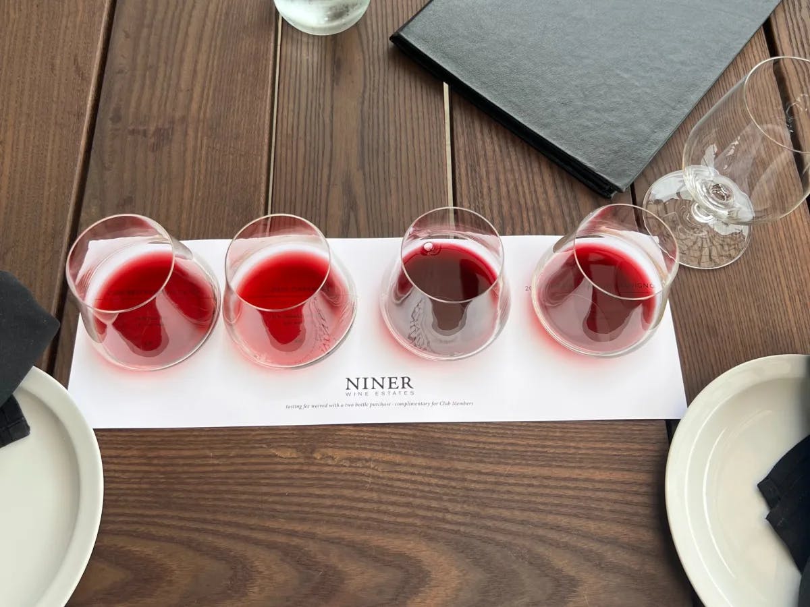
The actual distance between the spot at (x=63, y=54) and the wine glass located at (x=140, y=292) is close to 240 mm.
Seen from the camera, the white tasting mat located at (x=375, y=353) lies at a depth of 653 mm.
The wine glass located at (x=140, y=292) lies at roughly 631 mm from the camera.
The range from the camera to the spot at (x=63, y=54) is 745 mm.
